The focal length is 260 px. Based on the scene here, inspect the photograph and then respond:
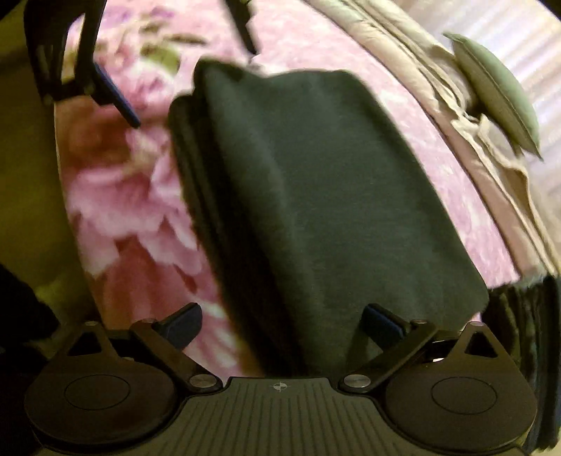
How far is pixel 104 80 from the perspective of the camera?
0.114 meters

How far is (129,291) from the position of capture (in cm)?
13.5

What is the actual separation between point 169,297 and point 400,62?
2.602ft

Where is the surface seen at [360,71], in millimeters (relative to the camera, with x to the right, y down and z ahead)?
(190, -393, 500)

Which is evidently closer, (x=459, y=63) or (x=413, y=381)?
(x=413, y=381)

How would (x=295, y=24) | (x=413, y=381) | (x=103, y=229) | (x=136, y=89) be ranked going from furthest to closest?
(x=295, y=24) → (x=136, y=89) → (x=103, y=229) → (x=413, y=381)

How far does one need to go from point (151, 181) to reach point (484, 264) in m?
0.572

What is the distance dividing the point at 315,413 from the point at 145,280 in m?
0.127

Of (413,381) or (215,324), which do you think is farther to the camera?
(215,324)

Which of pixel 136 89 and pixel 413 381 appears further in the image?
pixel 136 89

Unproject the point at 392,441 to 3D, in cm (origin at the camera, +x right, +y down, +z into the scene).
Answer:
(2.2, 3.8, 3.8)

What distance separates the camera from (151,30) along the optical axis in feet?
0.808

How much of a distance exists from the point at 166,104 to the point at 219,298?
179mm

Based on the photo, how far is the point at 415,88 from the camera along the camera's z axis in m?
0.568

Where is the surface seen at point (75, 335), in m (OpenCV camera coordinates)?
(-0.063, 0.029, 0.062)

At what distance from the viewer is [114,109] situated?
17.7cm

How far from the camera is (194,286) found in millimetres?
154

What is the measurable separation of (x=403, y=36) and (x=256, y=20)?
463 millimetres

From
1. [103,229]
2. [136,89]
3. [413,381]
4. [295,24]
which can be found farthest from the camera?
[295,24]

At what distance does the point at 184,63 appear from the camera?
246mm

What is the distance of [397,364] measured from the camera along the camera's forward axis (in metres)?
0.064

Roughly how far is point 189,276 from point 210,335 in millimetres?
37

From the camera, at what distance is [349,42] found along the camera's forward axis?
580mm
